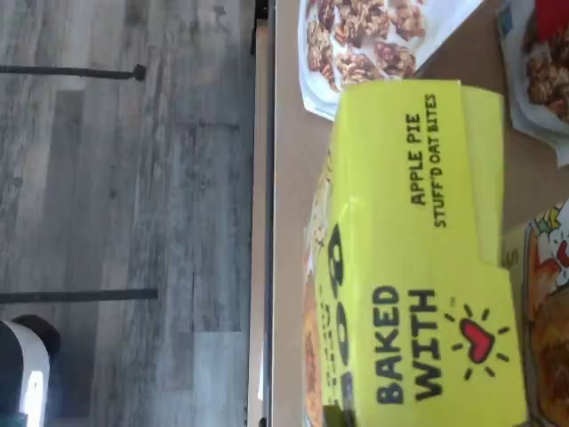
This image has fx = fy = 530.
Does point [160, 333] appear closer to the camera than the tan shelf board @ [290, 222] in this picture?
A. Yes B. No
B
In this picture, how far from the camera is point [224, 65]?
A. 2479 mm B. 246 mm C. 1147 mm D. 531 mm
C
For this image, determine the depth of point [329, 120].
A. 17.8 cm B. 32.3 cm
B
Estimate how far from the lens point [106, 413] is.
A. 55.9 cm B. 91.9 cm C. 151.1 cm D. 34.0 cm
B
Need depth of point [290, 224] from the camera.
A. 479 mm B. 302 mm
B
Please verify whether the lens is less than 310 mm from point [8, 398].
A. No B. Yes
A
